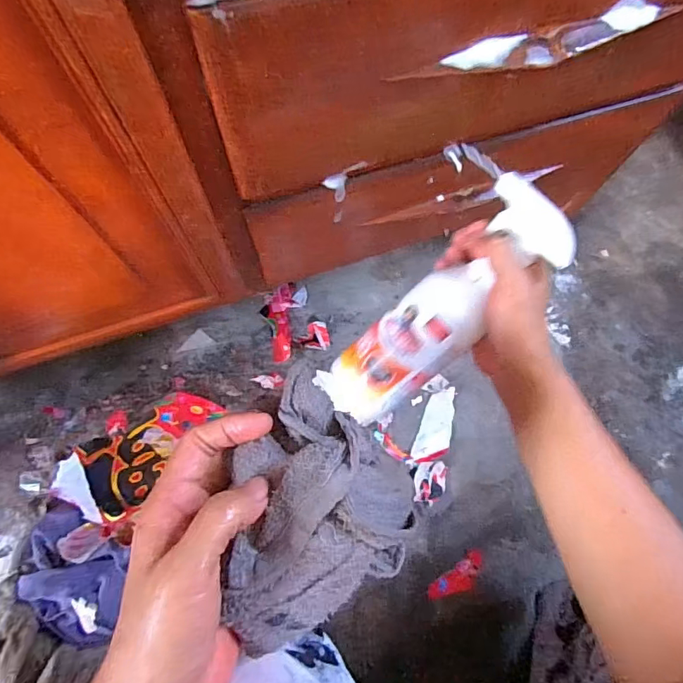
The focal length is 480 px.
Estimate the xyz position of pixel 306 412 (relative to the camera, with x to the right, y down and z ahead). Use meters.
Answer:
(-0.020, 0.041, 0.282)

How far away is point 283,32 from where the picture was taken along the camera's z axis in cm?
27.0

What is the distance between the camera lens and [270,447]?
0.908 feet

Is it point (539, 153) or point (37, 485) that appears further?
point (37, 485)

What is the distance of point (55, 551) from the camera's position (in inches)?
23.54

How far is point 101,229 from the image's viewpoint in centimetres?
36.1

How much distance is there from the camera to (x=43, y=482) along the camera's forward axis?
2.204 ft

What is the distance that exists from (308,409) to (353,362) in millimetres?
134

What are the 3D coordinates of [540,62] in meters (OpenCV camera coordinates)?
(0.136, -0.190, 0.312)

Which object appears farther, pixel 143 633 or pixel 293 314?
pixel 293 314

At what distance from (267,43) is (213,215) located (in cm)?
16.0

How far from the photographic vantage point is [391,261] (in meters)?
0.776

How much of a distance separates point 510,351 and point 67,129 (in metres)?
0.320

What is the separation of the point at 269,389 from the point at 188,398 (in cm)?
11.4

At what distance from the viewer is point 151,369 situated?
71.9 cm

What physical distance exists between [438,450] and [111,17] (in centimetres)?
61.9

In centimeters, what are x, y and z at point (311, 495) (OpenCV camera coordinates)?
(-1.5, 7.8, 24.8)

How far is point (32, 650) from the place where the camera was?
575mm

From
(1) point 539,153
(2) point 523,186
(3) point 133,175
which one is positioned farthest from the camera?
(1) point 539,153

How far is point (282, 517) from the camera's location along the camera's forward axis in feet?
0.840

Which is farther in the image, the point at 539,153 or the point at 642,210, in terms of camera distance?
the point at 642,210

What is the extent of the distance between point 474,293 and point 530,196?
3.52 inches

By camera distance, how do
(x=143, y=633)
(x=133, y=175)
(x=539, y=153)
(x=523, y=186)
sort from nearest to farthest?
(x=143, y=633) < (x=133, y=175) < (x=523, y=186) < (x=539, y=153)
